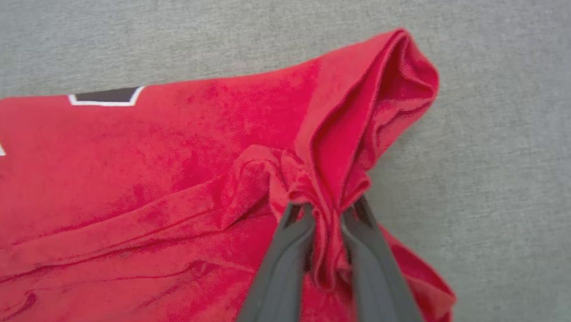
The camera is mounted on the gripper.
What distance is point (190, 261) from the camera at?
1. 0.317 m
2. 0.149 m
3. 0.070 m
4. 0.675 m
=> 2.
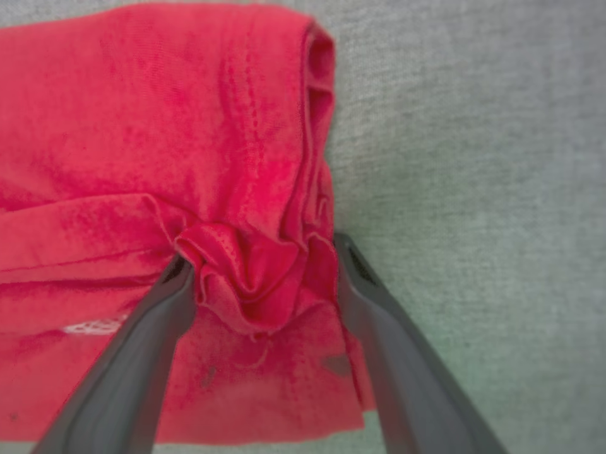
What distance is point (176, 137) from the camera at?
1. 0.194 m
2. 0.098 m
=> 2.
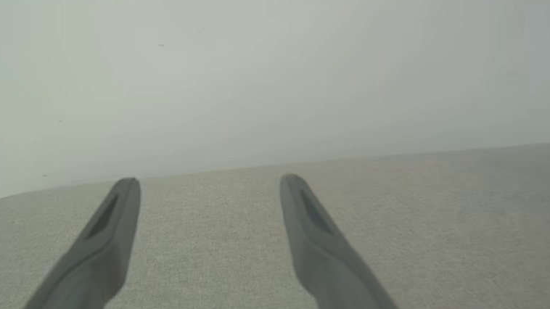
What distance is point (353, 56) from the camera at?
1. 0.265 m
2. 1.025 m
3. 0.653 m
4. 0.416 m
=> 3.
